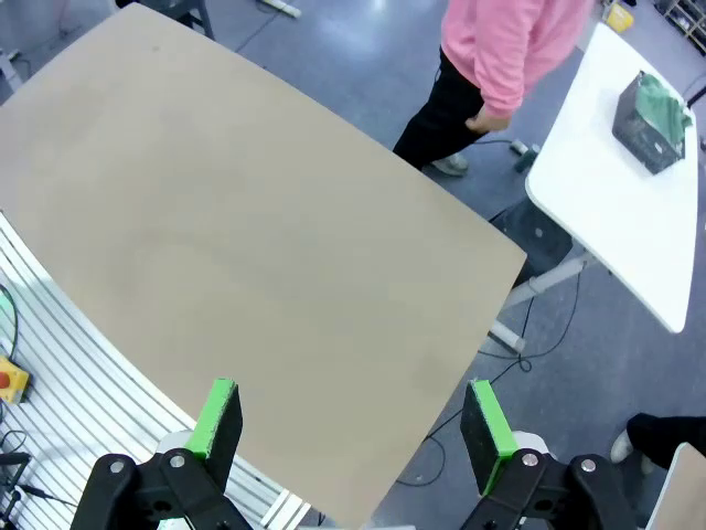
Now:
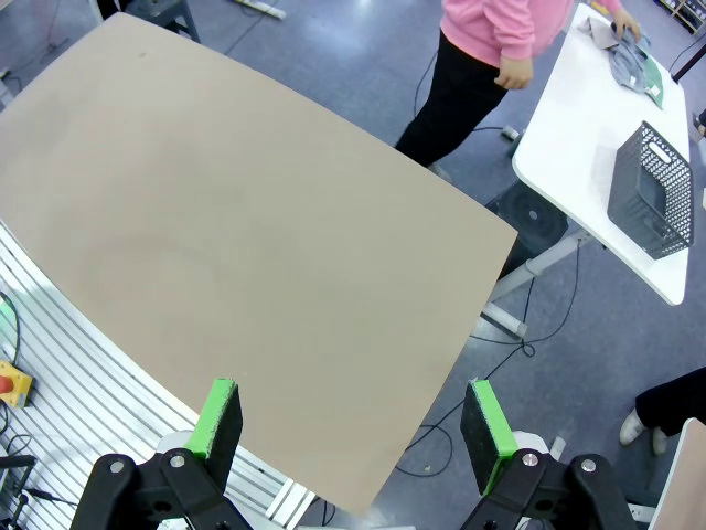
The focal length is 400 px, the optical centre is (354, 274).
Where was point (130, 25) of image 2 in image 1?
[143, 17]
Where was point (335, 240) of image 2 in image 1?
[345, 254]
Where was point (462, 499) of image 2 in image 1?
[452, 509]
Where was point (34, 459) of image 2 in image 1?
[29, 457]
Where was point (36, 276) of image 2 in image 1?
[36, 270]
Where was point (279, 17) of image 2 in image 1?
[294, 15]
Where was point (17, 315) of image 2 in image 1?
[15, 309]
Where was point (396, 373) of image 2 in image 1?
[399, 392]
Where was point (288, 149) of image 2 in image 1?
[301, 157]
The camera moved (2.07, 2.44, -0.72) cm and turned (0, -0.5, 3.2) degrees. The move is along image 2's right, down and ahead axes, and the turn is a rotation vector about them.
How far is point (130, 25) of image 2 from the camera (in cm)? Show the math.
In image 1: (143, 17)
Lens distortion: too large to triangulate
Estimated depth ≈ 79.1 cm
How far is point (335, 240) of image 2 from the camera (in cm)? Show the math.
In image 1: (345, 254)
Lens distortion: small
With the camera's turn undone = (345, 254) rotated by (0, 0.5, -3.2) degrees = (347, 254)
Shift in y = 254 - 240 = 14 px
Pixels from centre = 254 - 274 = -20 px
Depth = (focal length × move down - pixels from centre × move ahead) / shift = (400 × 2.44 - (-20) × (-0.72)) / 14 = (976 - 14.4) / 14 = 961.6 / 14 = 68.7 cm
